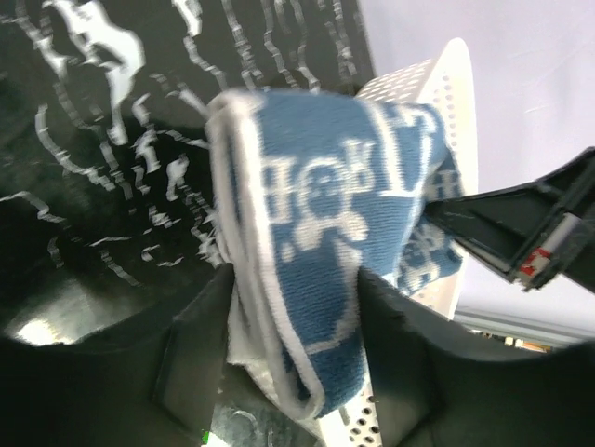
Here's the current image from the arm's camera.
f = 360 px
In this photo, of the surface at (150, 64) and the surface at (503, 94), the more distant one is the surface at (503, 94).
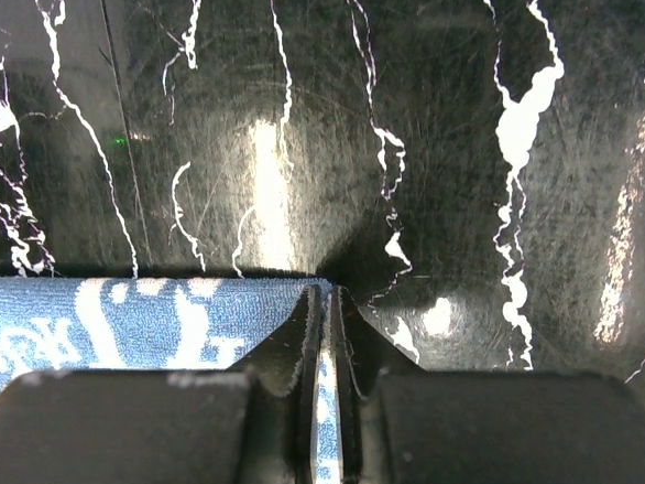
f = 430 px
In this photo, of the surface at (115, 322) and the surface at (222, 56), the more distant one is the surface at (115, 322).
